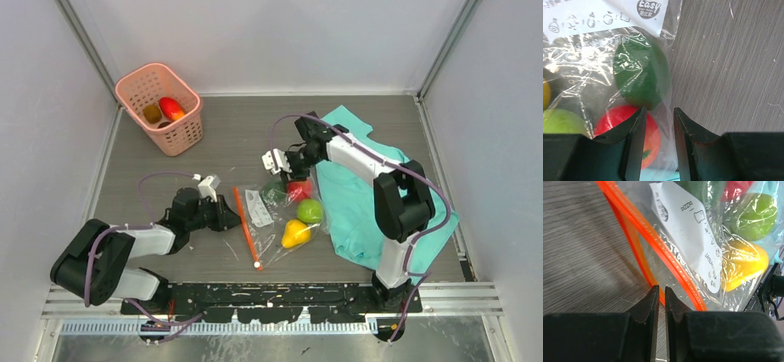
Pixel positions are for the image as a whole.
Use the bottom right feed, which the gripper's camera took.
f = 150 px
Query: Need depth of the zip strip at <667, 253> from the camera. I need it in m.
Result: 0.108
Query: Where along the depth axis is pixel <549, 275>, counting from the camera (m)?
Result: 0.110
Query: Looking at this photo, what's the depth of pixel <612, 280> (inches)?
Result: 5.6
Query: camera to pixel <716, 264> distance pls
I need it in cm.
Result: 15.8
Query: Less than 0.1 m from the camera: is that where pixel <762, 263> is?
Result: No
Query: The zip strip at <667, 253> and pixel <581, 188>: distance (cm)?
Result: 9.4
